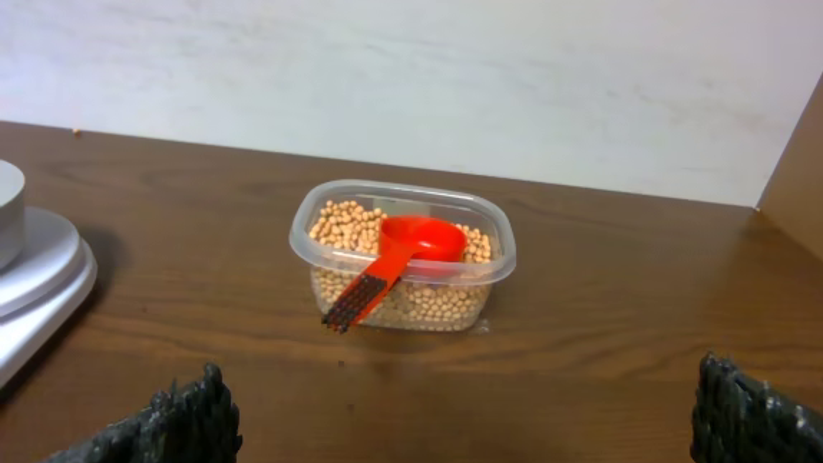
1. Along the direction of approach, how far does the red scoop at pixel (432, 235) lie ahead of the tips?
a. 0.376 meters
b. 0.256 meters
b
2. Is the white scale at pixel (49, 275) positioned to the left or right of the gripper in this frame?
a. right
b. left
b
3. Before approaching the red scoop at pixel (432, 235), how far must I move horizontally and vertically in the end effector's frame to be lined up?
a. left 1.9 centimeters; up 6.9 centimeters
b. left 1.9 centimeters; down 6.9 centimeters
b
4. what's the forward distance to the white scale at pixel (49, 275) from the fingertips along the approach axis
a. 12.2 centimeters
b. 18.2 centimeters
b
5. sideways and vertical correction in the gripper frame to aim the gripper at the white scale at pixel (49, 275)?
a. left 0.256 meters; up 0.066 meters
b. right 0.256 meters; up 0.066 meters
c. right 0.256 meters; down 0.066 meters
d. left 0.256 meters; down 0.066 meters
d
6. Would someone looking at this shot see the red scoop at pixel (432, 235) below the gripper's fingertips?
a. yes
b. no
b
